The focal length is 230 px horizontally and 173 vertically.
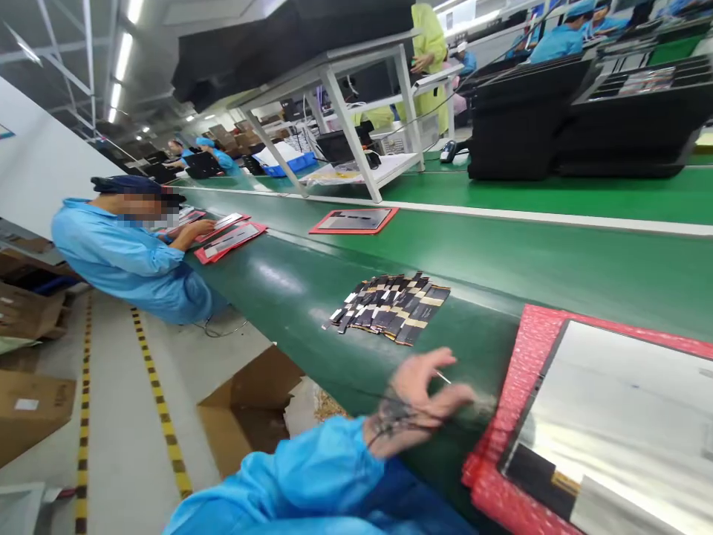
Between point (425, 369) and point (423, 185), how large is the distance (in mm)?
1013

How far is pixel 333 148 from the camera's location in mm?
974

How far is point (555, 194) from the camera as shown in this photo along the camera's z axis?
0.609 meters

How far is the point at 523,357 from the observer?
28.8 centimetres

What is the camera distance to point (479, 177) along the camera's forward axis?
2.469 ft

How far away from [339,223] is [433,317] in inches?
22.12

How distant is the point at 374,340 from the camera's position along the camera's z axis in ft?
1.349

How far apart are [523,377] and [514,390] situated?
23mm

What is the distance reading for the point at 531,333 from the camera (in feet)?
1.007

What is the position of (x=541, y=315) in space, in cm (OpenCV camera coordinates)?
(26.1, 9.0, 32.0)

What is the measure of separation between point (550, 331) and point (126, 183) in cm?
145.1

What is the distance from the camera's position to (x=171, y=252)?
102.5 centimetres

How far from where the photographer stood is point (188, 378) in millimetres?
1241

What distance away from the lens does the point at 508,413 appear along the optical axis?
0.253 meters

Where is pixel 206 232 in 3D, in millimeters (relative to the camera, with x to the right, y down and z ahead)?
(-731, -229, 1142)

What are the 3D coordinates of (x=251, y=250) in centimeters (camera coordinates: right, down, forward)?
(-39.0, -8.6, 86.6)
